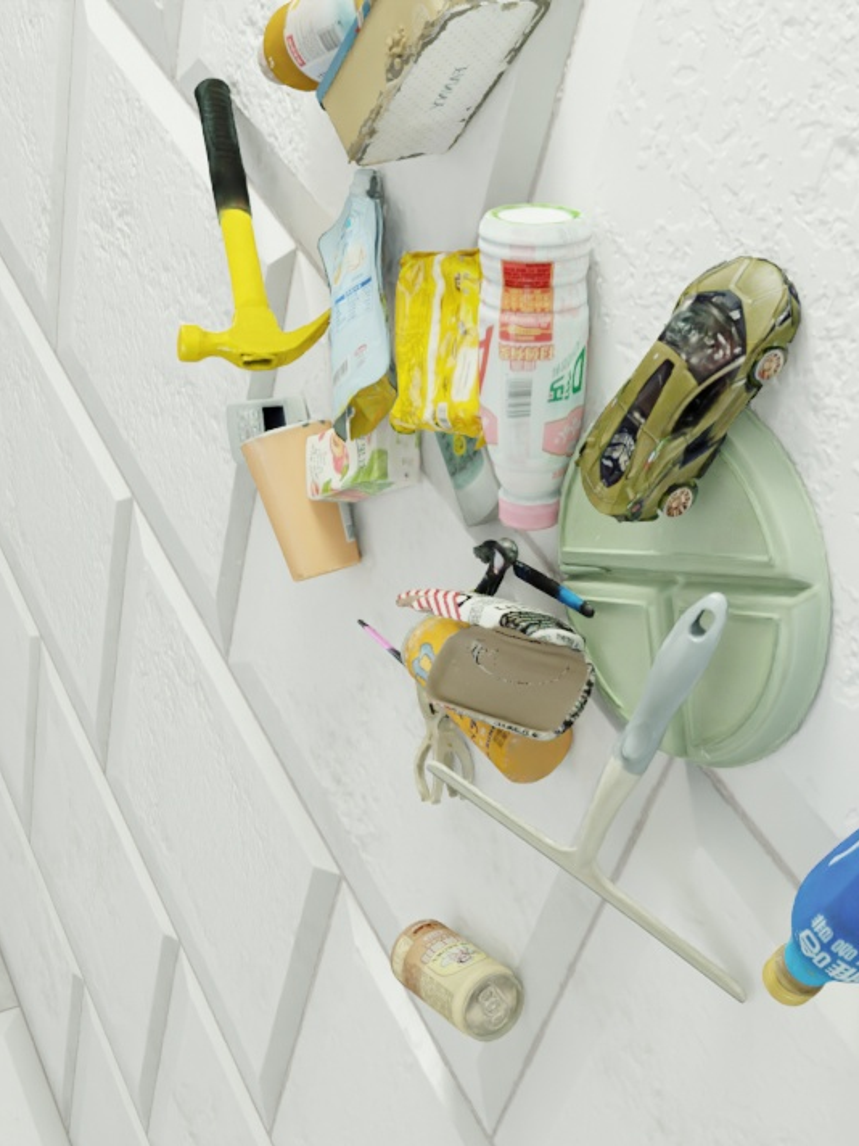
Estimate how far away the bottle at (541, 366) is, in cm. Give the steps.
Opposite edges: (533, 204), (533, 531)
Real span parallel to the image plane ≈ 20.1 cm
Apparent span = 531 - 204 = 327 px
Focal length ≈ 1480 px
Distance from the camera = focal length * real span / apparent span = 1480 * 20.1 / 327 = 91.0 cm
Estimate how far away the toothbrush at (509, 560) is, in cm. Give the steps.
Opposite edges: (477, 585), (595, 611)
Real span parallel to the image plane ≈ 7.9 cm
Apparent span = sqrt((595 - 477)^2 + (611 - 585)^2) = 121 px
Distance from the camera = focal length * real span / apparent span = 1480 * 7.9 / 121 = 96.6 cm
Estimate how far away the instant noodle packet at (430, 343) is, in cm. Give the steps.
Opposite edges: (435, 251), (435, 432)
Real span parallel to the image plane ≈ 12.0 cm
Apparent span = 432 - 251 = 181 px
Distance from the camera = focal length * real span / apparent span = 1480 * 12.0 / 181 = 98.1 cm
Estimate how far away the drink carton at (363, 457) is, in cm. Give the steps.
Opposite edges: (305, 462), (420, 462)
Real span parallel to the image plane ≈ 8.9 cm
Apparent span = 420 - 305 = 115 px
Distance from the camera = focal length * real span / apparent span = 1480 * 8.9 / 115 = 114.5 cm
